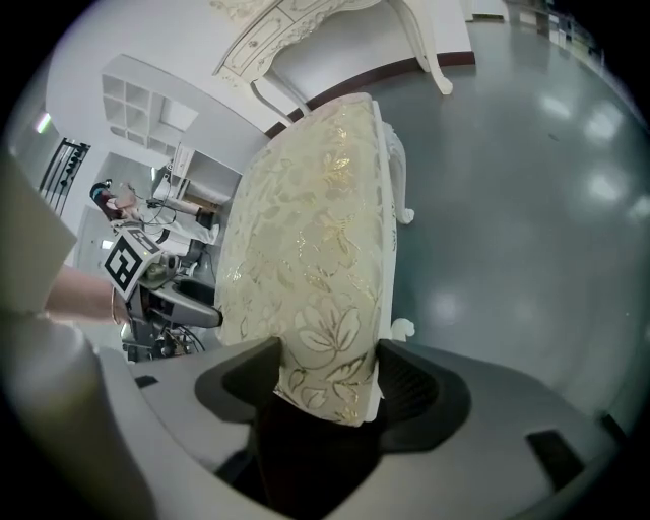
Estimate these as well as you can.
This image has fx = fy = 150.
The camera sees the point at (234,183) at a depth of 1.77 m.
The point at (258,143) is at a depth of 1.37 m.
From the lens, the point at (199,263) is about 2.15 m away.
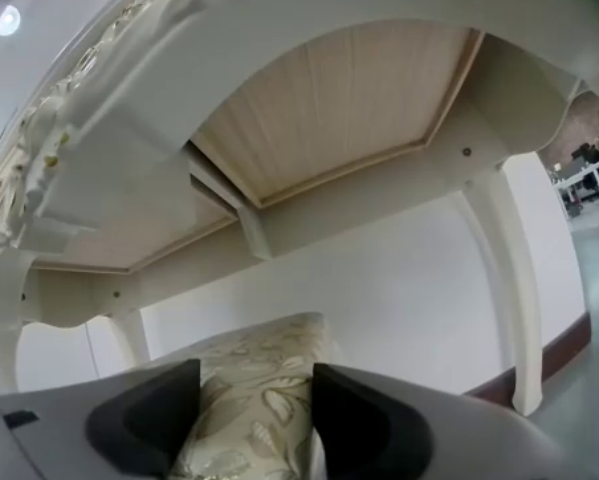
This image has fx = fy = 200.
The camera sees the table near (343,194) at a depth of 0.36 m.
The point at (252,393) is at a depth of 0.08 m.
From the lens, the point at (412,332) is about 0.41 m away.
